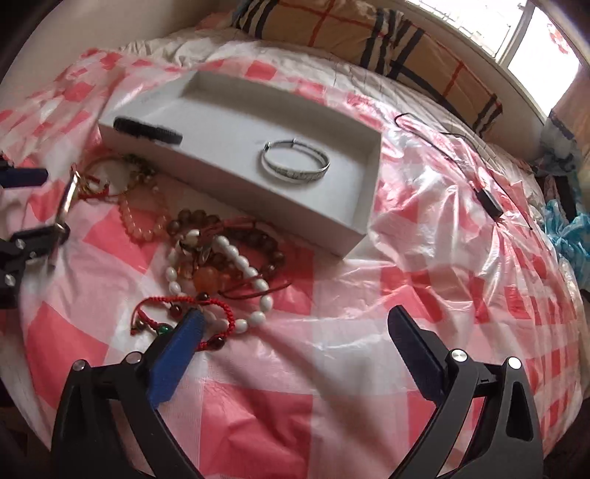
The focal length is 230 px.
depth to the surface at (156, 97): 20.7 cm
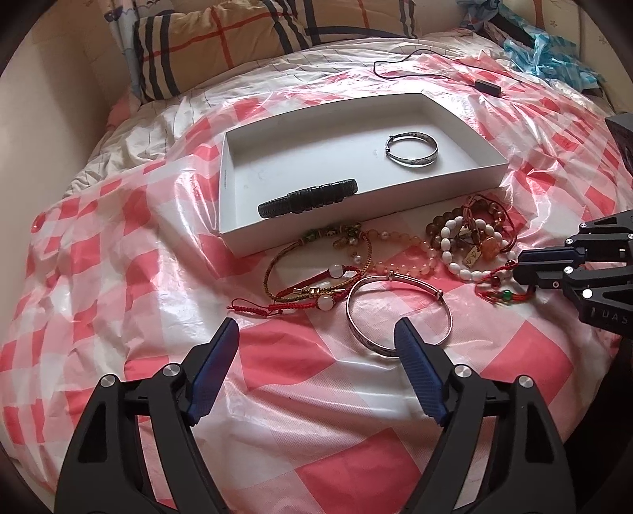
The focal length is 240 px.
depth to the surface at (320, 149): 27.0 cm
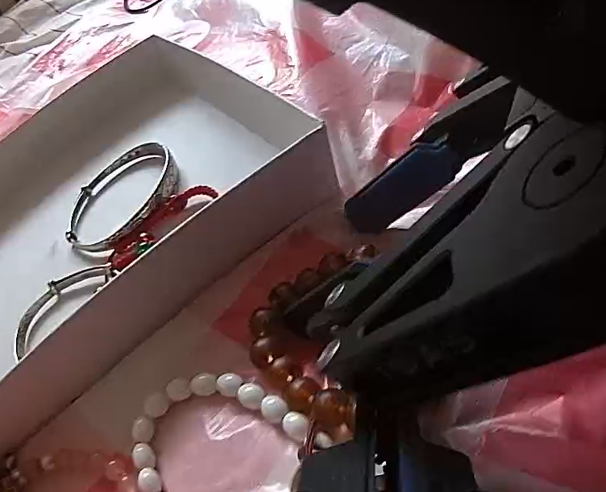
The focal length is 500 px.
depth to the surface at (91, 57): 41.6 cm
